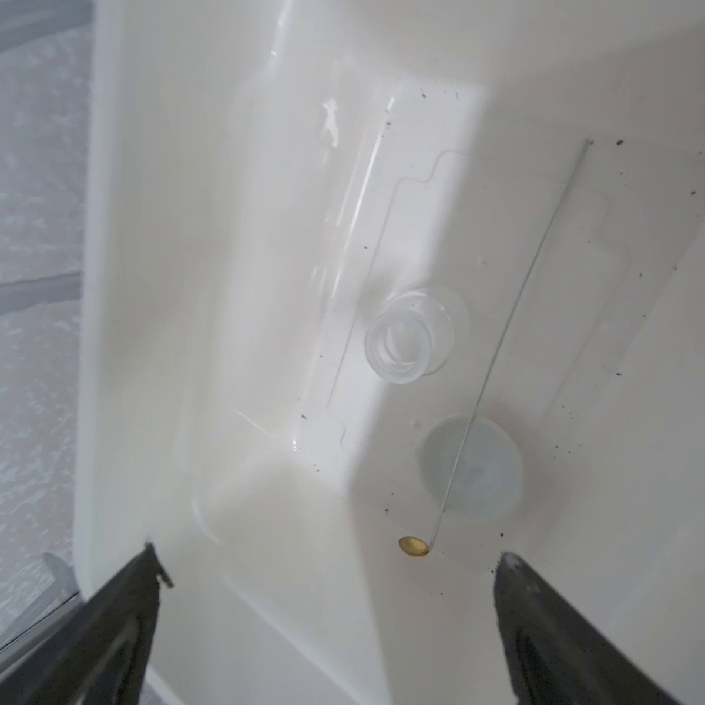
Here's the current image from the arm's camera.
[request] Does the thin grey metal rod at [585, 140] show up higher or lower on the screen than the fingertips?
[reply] higher
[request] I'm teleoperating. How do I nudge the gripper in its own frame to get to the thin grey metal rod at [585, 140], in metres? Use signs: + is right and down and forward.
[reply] [+0.138, -0.087, +0.168]
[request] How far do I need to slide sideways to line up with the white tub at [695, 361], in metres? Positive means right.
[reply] +0.194
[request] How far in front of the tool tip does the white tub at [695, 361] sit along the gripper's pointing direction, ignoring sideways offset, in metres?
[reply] 0.118
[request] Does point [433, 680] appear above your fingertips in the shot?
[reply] no
